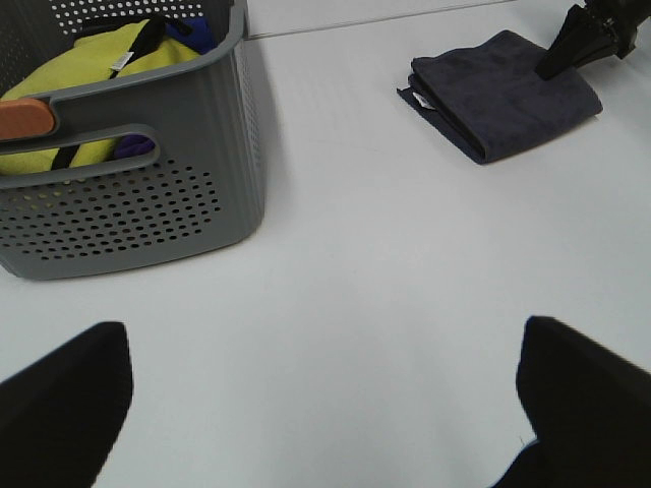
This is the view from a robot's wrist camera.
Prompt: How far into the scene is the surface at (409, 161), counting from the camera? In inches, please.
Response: I'd estimate 19.7 inches.

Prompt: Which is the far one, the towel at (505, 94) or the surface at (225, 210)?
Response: It would be the towel at (505, 94).

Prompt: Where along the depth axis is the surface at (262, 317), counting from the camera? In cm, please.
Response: Depth: 39.5 centimetres.

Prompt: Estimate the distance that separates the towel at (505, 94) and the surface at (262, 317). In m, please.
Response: Close to 0.338 metres.

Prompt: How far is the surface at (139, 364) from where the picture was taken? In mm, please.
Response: I'd say 376 millimetres.

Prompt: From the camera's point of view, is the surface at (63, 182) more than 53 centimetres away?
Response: no

